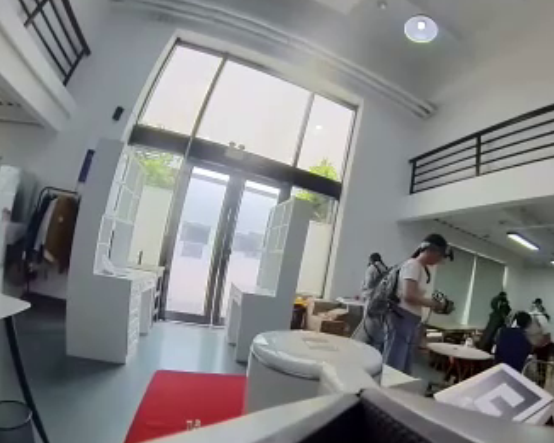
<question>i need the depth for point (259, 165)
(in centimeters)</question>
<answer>386.1 cm</answer>
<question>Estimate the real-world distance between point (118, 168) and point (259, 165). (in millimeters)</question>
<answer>2046 mm</answer>
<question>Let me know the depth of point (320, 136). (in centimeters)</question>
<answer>416.4 cm</answer>
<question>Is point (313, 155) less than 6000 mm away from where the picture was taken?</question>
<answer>Yes</answer>
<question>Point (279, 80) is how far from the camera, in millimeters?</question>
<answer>4161 mm</answer>
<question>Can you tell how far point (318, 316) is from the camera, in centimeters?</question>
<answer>308.5 cm</answer>
